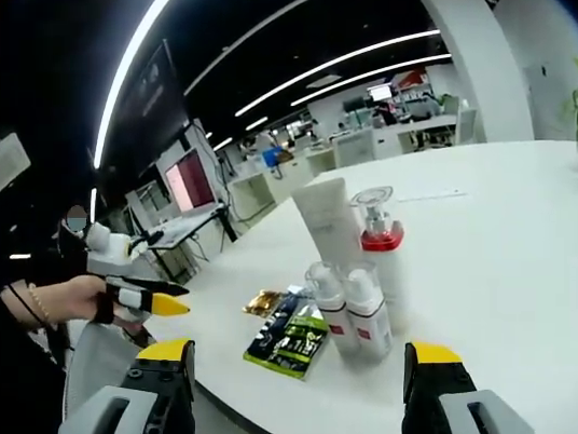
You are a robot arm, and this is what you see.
measured depth of the tall white tube at column 327, row 222 (metres): 0.22
camera depth of the spot at pixel column 152, row 178 (metres): 4.14
farther from viewpoint the spot at pixel column 404, row 141 vs the spot at pixel column 270, row 118: spot at pixel column 270, row 118
far object the spot at pixel column 412, row 147 vs the spot at pixel column 312, row 327: spot at pixel column 412, row 147
the spot at pixel column 248, row 247 camera distance (metres): 0.69
